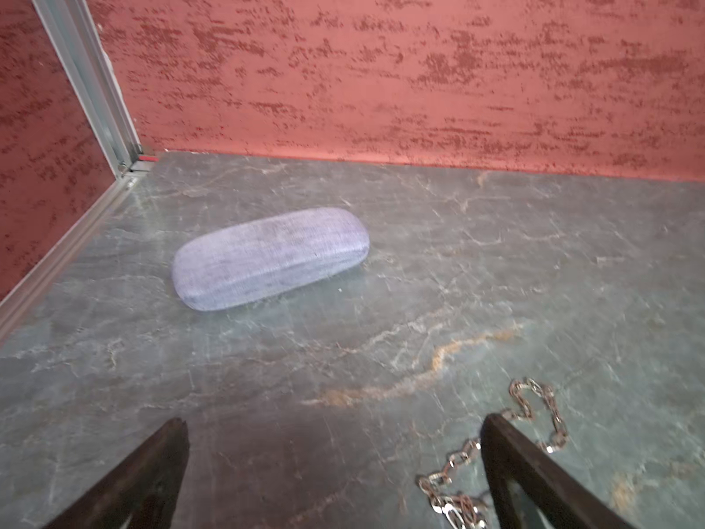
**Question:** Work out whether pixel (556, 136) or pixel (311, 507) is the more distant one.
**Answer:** Pixel (556, 136).

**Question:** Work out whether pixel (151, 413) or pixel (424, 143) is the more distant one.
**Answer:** Pixel (424, 143).

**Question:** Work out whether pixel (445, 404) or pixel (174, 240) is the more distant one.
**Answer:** Pixel (174, 240).

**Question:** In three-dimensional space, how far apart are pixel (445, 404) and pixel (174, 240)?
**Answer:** About 26.3 centimetres.

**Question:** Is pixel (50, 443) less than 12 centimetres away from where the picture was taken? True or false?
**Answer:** False.

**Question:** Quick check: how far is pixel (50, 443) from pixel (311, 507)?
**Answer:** About 14.9 centimetres.

